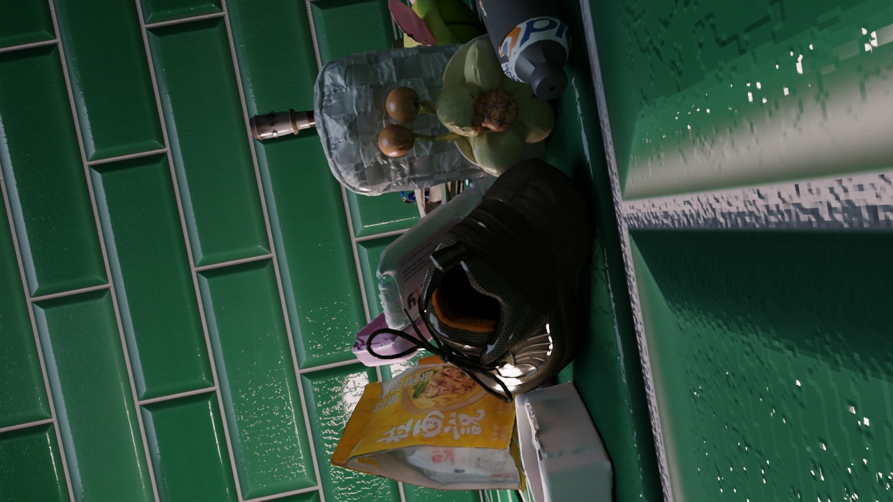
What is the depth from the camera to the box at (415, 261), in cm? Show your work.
Edges: (474, 180), (399, 362)
Real size across the line of sight: about 16.9 cm
Size in the image = sqrt((474 - 399)^2 + (362 - 180)^2) = 197 px
Focal length: about 640 px
Depth = focal length * real size / size in the image = 640 * 16.9 / 197 = 54.9 cm
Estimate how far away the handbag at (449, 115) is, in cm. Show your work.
Edges: (320, 141), (550, 103)
Real size across the line of sight: about 17.3 cm
Size in the image = sqrt((550 - 320)^2 + (141 - 103)^2) = 233 px
Depth = focal length * real size / size in the image = 640 * 17.3 / 233 = 47.5 cm
